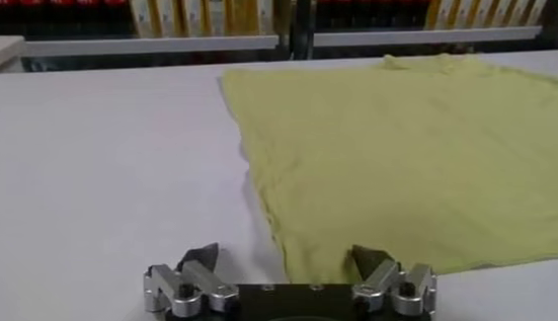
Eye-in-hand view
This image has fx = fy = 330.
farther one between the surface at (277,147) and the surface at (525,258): The surface at (277,147)
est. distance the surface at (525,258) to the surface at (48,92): 57.0 centimeters
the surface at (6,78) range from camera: 49.6 centimeters
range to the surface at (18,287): 19.8 centimeters
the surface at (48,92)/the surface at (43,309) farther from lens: The surface at (48,92)
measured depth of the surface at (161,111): 41.9 centimeters
